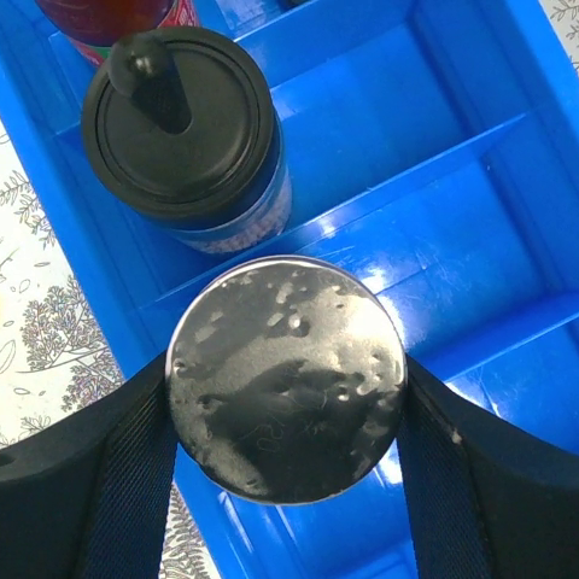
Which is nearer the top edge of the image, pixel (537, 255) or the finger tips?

pixel (537, 255)

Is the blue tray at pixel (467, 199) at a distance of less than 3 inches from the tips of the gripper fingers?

no

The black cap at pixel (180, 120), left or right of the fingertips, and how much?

left by 1.3 inches

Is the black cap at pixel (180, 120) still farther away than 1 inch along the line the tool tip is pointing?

yes

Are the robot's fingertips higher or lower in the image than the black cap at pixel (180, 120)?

lower

